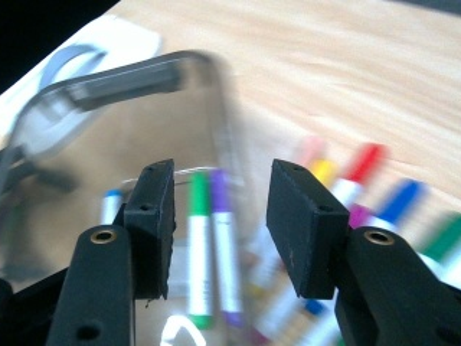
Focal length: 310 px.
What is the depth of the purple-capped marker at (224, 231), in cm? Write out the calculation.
Physical size ≈ 13.5 cm
Endpoints: (218, 169), (233, 325)
Size in the image = sqrt((233 - 218)^2 + (325 - 169)^2) = 157 px
Depth = focal length * physical size / size in the image = 310 * 13.5 / 157 = 26.7 cm
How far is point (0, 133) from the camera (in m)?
0.444
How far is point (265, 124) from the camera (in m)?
0.329
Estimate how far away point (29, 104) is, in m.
0.245
